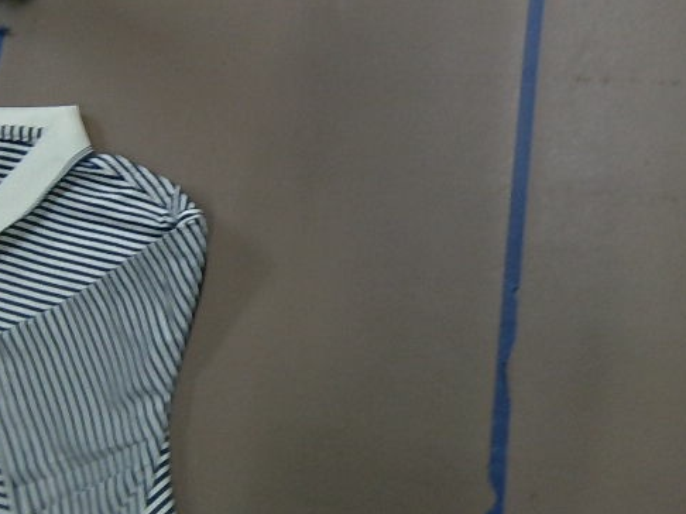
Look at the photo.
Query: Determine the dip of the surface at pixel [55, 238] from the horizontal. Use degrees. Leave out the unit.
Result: 1
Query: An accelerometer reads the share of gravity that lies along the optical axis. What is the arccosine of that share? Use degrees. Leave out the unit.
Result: 19
